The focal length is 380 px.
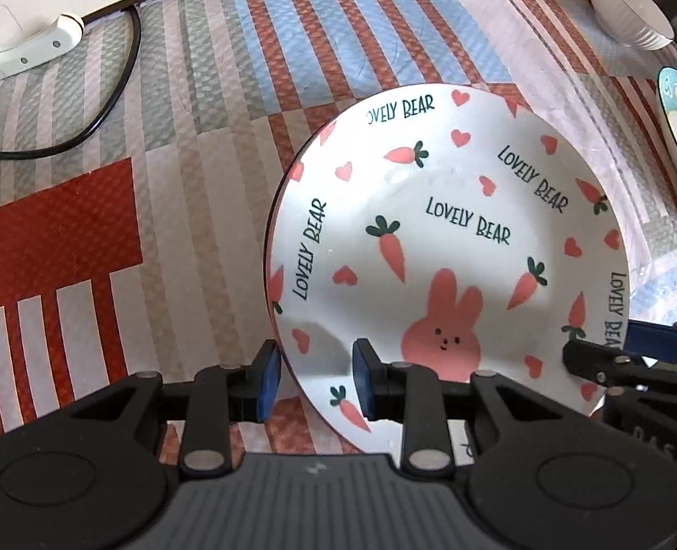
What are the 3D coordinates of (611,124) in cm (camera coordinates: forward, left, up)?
(24.9, -23.7, 12.4)

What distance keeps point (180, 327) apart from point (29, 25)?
29.1cm

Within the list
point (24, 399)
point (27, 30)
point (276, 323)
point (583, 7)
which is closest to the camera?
point (276, 323)

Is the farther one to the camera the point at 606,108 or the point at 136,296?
the point at 606,108

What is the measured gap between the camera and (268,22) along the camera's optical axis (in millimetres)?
233

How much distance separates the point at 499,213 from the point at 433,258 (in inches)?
1.94

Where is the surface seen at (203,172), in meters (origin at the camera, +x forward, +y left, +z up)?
(0.206, 0.077, 0.059)

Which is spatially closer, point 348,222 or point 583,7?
point 348,222

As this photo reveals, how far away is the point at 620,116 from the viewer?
0.254 meters

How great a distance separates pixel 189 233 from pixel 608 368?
0.220 metres

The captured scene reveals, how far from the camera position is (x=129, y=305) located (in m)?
0.187

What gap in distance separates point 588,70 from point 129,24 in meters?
0.402

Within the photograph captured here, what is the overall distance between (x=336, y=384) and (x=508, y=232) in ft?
0.414

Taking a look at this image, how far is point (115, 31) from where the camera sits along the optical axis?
22.2 cm

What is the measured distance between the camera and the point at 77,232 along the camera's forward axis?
191mm

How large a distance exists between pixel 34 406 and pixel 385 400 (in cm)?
20.9

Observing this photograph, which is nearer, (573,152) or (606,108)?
(573,152)

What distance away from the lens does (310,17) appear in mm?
237

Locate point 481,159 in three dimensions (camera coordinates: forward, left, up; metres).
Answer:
(0.201, -0.082, 0.064)

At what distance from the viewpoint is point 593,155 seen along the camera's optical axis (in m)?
0.236

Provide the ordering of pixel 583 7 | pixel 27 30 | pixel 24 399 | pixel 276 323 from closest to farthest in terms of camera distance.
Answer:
pixel 276 323 → pixel 24 399 → pixel 27 30 → pixel 583 7

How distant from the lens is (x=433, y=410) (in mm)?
78

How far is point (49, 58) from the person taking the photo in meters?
0.201
